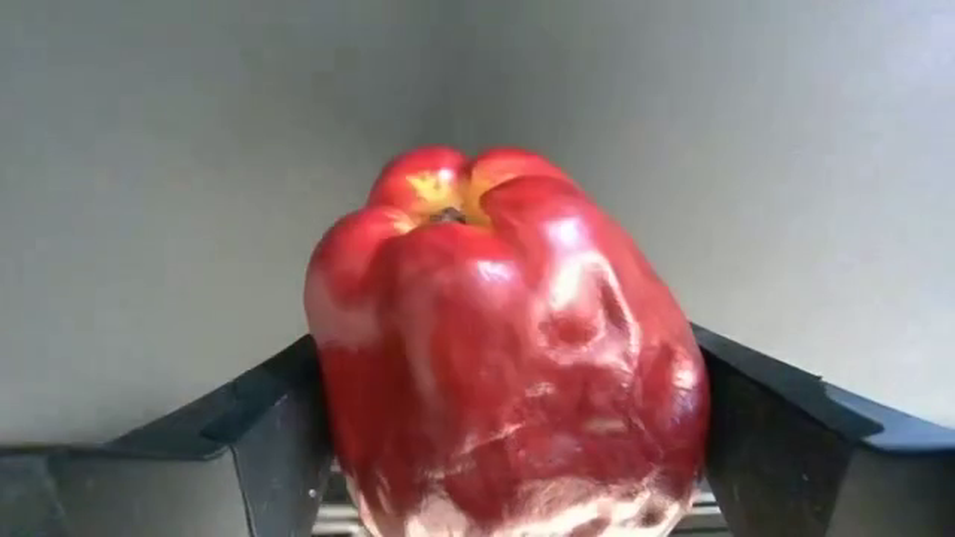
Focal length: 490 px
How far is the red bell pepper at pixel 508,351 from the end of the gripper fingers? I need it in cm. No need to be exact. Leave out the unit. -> 4
